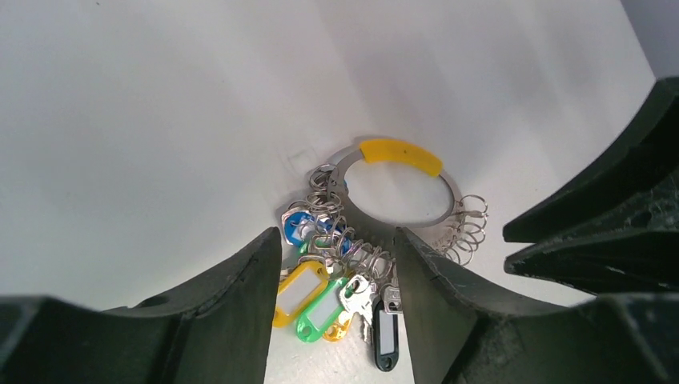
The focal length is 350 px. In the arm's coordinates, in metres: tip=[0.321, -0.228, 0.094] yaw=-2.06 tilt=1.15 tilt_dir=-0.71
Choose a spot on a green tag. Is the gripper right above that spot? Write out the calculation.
Green tag: pixel (323, 310)
Spot straight below the gripper: (281, 247)
Offset right in the picture ≈ 0.027 m
Offset up in the picture ≈ -0.040 m
Picture right, in the arm's axes = (cos(yaw), sin(yaw)) = (cos(-2.06), sin(-2.06)) = (-0.470, -0.883)
Picture up, in the arm's axes = (-sin(yaw), cos(yaw)) = (0.883, -0.470)
Move = offset right × picture right + offset up × picture up = 0.027 × (-0.470, -0.883) + (-0.040) × (0.883, -0.470) = (-0.048, -0.005) m
Goal = tip + move = (0.321, -0.228) + (-0.048, -0.005) = (0.273, -0.233) m
Length of the move = √((-0.048)² + (-0.005)²) = 0.048 m
Lined up (within 0.02 m)? 0.048 ≥ 0.02, so no
